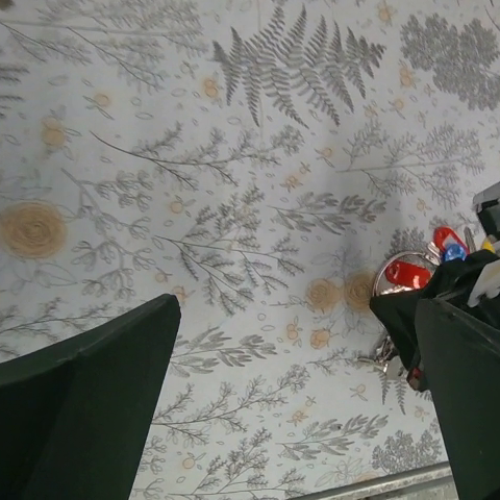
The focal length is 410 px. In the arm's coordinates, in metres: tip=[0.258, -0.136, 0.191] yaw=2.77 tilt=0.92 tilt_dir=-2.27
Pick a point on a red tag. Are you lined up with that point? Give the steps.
Red tag: at (401, 273)
Spot straight below the gripper: (207, 273)
Gap right in the picture ≈ 0.176 m
Gap up in the picture ≈ -0.003 m
Picture right, in the arm's axes = (cos(yaw), sin(yaw)) = (cos(2.77), sin(2.77)) = (-0.932, 0.363)
Picture up, in the arm's axes = (-sin(yaw), cos(yaw)) = (-0.363, -0.932)
Move = gap right × picture right + gap up × picture up = 0.176 × (-0.932, 0.363) + (-0.003) × (-0.363, -0.932) = (-0.163, 0.067) m
New position = tip + move = (0.258, -0.136) + (-0.163, 0.067) = (0.095, -0.069) m
Length of the move = √((-0.163)² + 0.067²) = 0.176 m
Lined up (within 0.02 m)? 0.176 ≥ 0.02, so no
